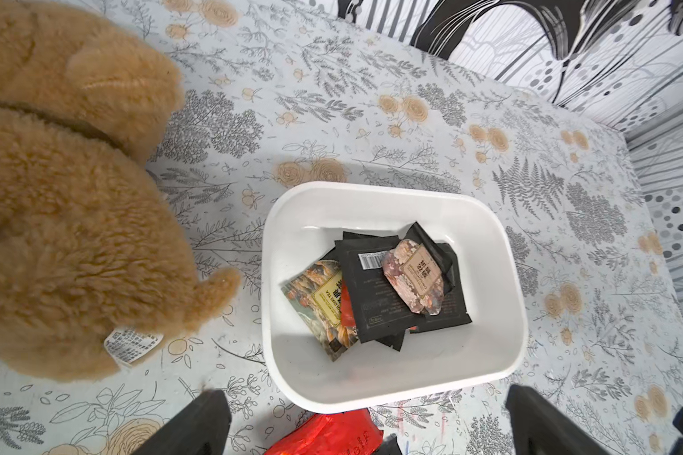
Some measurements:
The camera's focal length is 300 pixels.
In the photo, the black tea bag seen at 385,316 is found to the right of the gripper.
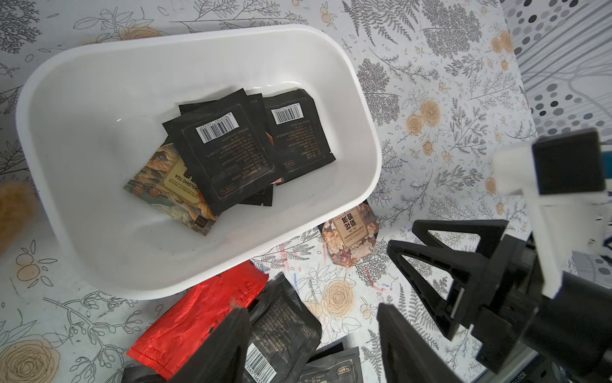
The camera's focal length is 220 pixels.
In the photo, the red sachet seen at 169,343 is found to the left of the gripper.
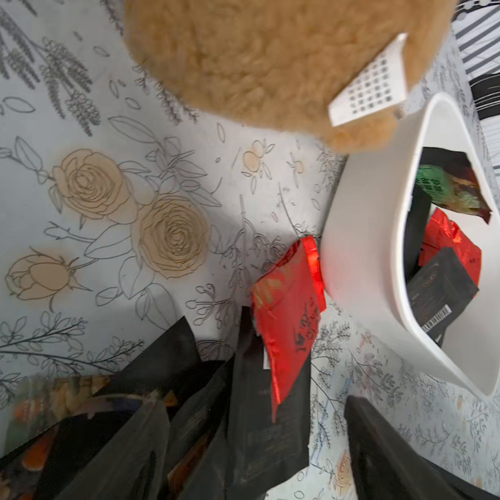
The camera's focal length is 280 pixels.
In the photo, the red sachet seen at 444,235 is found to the right of the gripper.
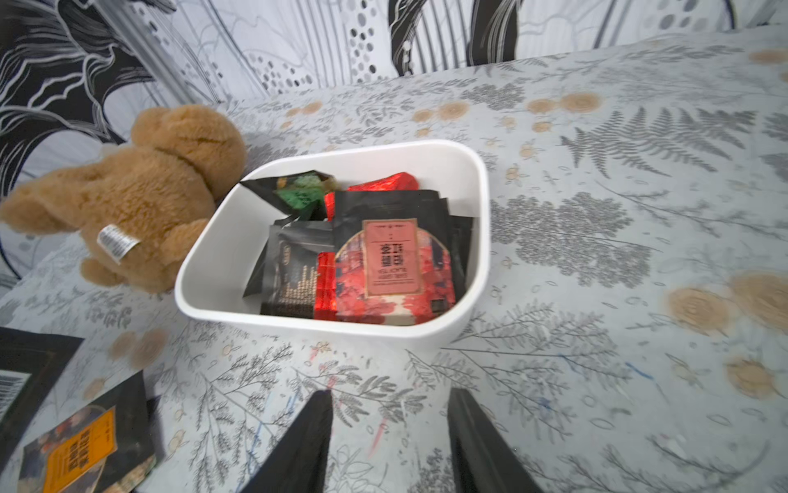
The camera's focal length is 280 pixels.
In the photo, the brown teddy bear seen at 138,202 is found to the left of the gripper.
